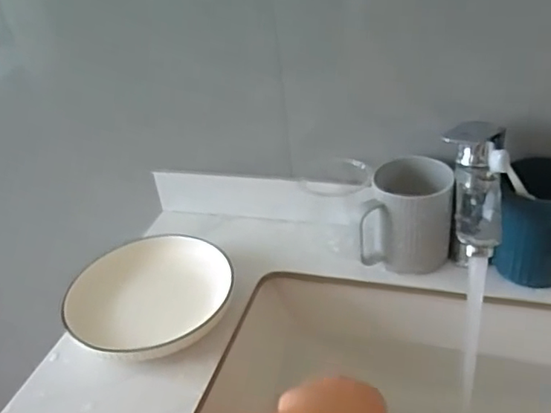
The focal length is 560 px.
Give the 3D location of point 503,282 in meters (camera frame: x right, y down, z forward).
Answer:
(0.233, 0.078, 0.574)

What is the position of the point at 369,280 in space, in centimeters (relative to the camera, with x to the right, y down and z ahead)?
(10.6, 8.3, 62.9)

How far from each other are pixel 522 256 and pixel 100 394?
421mm

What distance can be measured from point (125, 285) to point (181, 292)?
2.53 inches

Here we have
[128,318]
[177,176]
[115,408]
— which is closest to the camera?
[115,408]

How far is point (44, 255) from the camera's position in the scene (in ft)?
7.321

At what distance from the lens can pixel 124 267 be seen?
0.614 meters

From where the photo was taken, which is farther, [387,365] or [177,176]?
[177,176]

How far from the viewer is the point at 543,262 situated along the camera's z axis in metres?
0.544

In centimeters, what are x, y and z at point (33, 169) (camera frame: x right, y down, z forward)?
(-100.7, -15.3, 232.7)

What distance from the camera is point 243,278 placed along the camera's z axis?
2.042 feet

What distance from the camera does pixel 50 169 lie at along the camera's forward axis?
2392 mm

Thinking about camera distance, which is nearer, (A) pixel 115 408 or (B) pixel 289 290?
(A) pixel 115 408

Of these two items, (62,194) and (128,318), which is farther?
(62,194)

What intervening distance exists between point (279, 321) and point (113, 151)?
212.1 cm

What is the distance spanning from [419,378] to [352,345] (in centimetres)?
8.1

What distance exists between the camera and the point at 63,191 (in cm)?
243.6

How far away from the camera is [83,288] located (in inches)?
23.32

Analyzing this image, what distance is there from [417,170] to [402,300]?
5.99 inches

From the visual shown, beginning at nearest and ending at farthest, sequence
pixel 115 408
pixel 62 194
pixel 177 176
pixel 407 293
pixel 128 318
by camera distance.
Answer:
pixel 115 408
pixel 128 318
pixel 407 293
pixel 177 176
pixel 62 194

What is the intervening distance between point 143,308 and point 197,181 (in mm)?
211

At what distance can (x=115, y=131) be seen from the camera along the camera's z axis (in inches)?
99.80

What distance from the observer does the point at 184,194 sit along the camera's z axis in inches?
29.24
